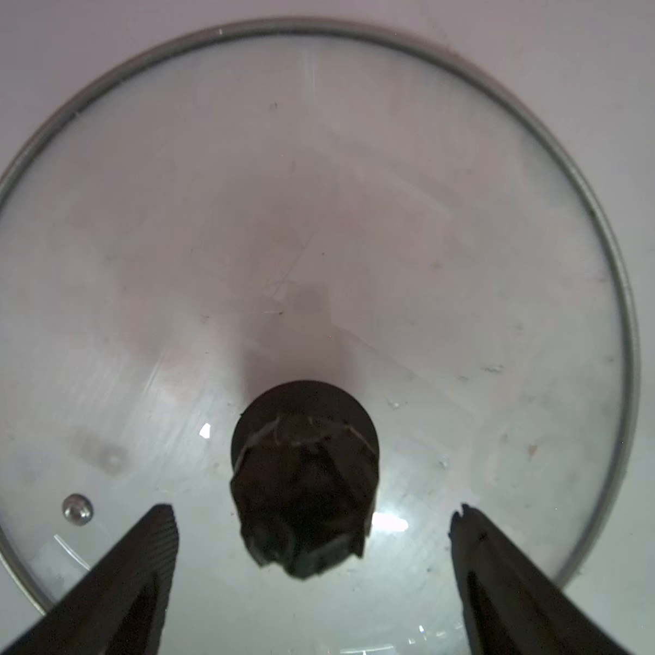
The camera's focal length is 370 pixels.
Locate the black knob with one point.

[304, 476]

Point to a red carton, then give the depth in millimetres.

The camera can't see the red carton from here.

